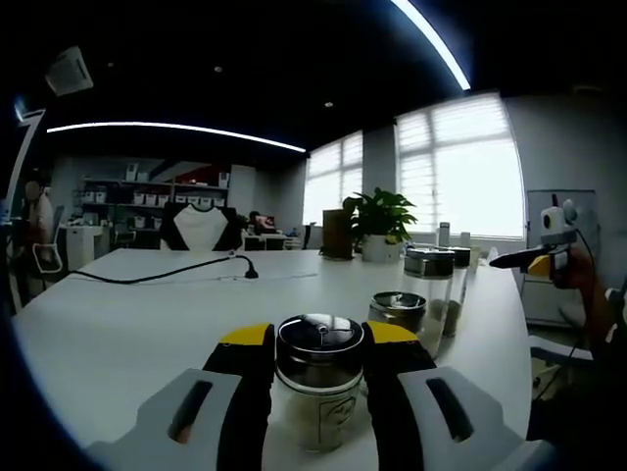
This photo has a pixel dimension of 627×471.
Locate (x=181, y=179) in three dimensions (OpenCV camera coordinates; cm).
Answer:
(-337.2, -132.6, 410.3)

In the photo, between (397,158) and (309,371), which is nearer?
(309,371)

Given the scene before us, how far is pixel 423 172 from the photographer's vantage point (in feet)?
7.947

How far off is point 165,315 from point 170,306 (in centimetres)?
3.8

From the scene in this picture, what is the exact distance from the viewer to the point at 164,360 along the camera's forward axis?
131mm

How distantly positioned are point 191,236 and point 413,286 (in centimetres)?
109.0

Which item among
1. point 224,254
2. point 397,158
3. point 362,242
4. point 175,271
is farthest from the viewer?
point 397,158

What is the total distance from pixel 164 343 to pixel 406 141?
3189 mm

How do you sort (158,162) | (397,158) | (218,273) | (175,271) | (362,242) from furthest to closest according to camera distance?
(158,162) > (397,158) > (362,242) > (218,273) > (175,271)

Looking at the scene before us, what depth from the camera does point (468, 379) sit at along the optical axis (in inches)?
4.85

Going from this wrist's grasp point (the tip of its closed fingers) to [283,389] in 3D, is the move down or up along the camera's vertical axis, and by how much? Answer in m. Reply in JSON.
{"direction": "down", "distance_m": 0.028}

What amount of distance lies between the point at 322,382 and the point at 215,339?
19.0 cm

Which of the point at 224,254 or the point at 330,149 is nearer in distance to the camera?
the point at 224,254

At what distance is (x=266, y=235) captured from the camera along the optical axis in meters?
3.106

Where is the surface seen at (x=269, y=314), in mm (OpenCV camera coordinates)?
(-79, 127, 303)

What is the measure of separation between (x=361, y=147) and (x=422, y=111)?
130.8 cm

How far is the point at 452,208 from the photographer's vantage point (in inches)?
82.91

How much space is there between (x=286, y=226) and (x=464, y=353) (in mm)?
5085

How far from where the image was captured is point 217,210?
3.579ft

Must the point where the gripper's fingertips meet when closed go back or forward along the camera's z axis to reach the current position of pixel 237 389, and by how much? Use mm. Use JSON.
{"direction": "back", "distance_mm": 77}

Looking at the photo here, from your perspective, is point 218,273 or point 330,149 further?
point 330,149

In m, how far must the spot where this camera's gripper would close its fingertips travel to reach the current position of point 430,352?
0.150

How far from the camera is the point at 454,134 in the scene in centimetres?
199.2

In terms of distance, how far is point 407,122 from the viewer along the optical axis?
2561 millimetres

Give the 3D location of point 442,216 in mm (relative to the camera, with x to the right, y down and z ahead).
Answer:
(1489, -211, 2214)

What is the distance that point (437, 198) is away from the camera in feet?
7.427

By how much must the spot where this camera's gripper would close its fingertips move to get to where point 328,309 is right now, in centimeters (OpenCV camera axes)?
(1.7, 8.1, 22.0)
